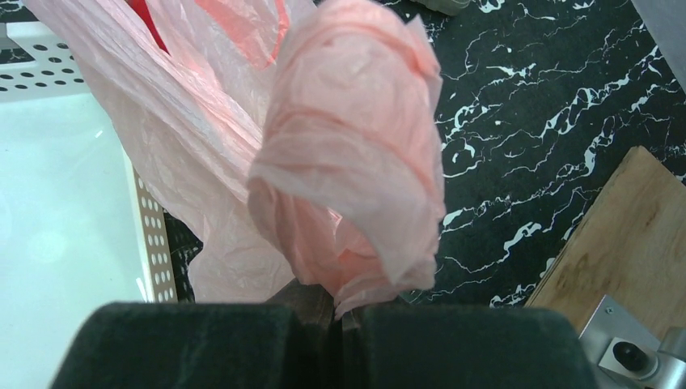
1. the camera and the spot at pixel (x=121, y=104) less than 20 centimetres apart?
yep
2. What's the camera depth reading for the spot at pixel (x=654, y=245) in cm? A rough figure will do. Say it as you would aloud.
thirty-nine centimetres
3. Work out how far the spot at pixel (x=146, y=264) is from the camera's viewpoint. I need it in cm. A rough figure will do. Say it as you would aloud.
twenty-four centimetres
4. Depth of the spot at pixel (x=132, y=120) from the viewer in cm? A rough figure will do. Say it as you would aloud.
fifteen centimetres
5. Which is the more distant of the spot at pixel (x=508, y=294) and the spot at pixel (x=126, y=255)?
the spot at pixel (x=508, y=294)
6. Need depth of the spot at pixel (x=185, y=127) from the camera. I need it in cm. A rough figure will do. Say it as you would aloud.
fourteen centimetres
